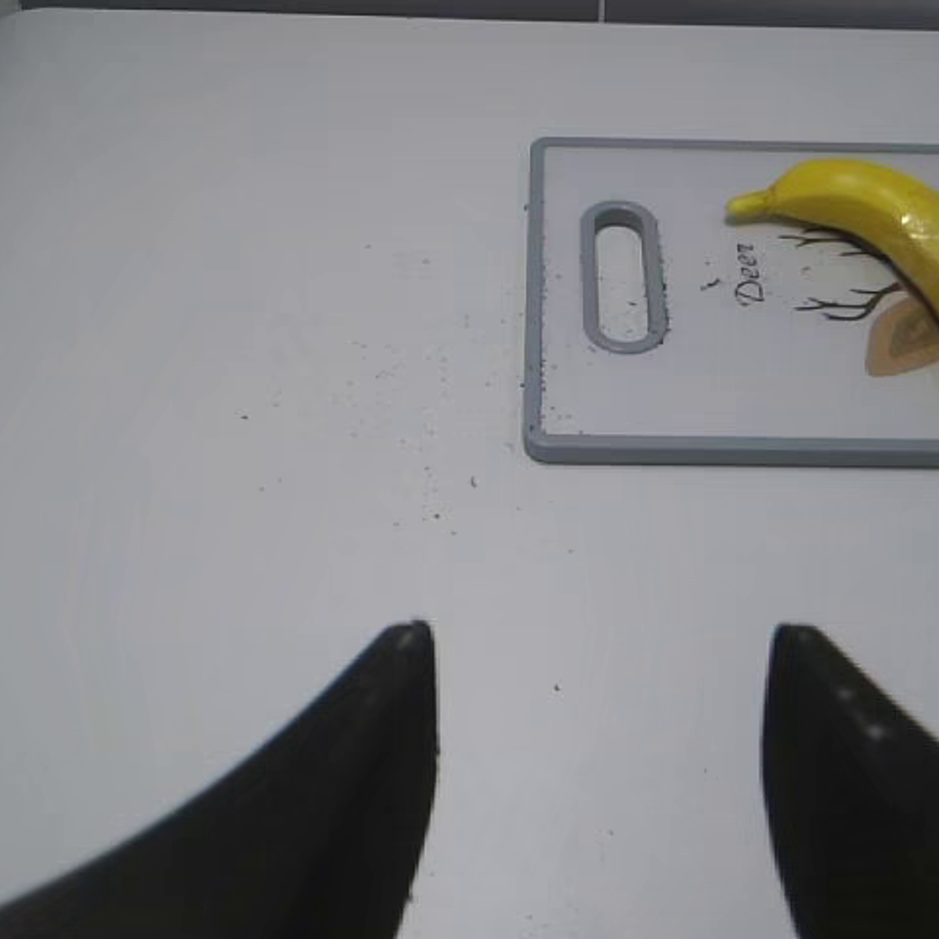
Query: gripper pushed 0.13 metres where it points... still short of the board seen at (558, 394)? (yes/no)
Result: yes
Query: Which way is the board seen at (558, 394), left or right of the gripper jaws?
Result: I'm going with left.
